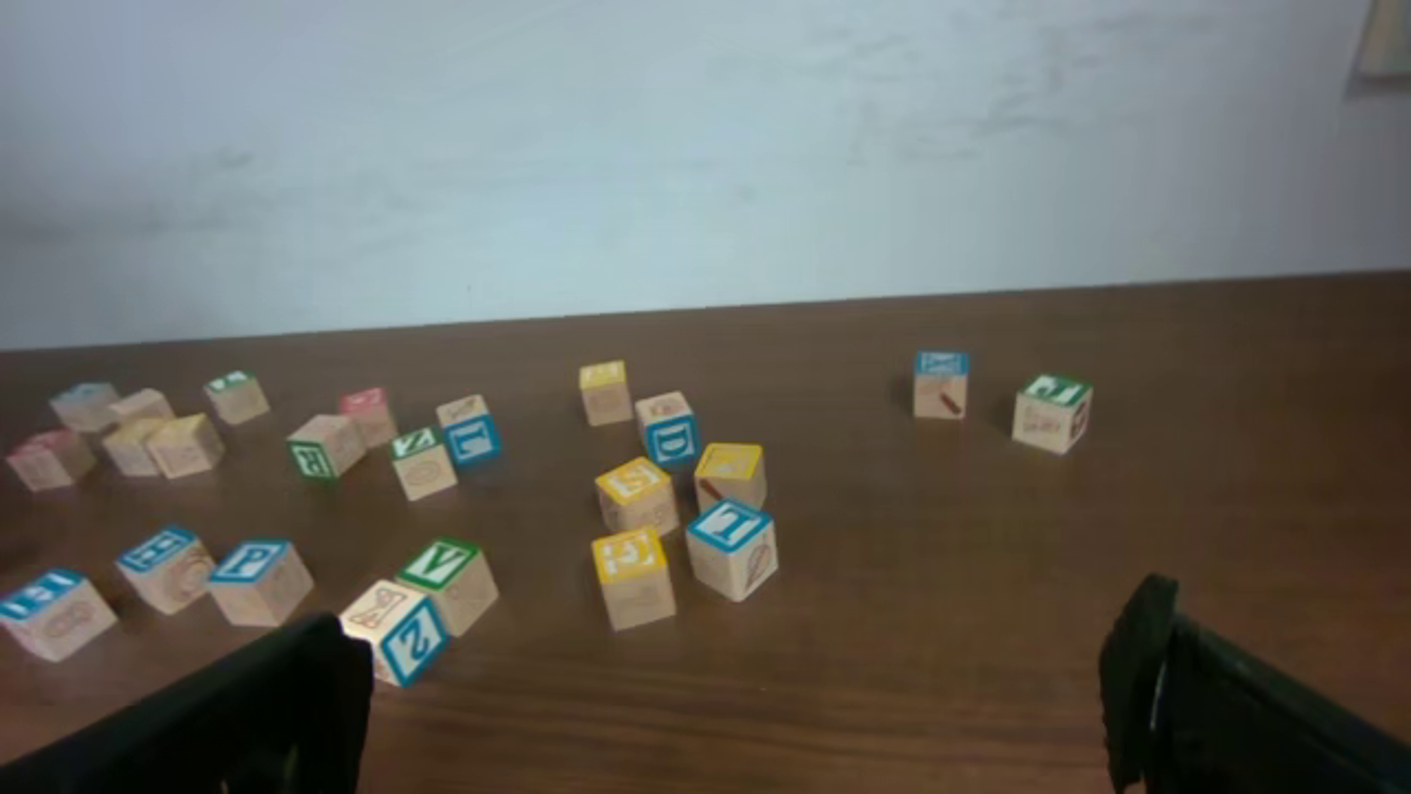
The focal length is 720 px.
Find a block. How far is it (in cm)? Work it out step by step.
Position in the image: (448, 572)
Edges: (424, 551), (483, 610)
Size in the image = √((483 - 424)² + (610 - 551)²) = 83 px
Real size ≈ 4.0 cm
Depth = focal length × real size / size in the image = 720 × 4.0 / 83 = 34.7 cm
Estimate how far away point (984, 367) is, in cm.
49.0
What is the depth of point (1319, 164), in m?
0.511
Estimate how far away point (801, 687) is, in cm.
28.9
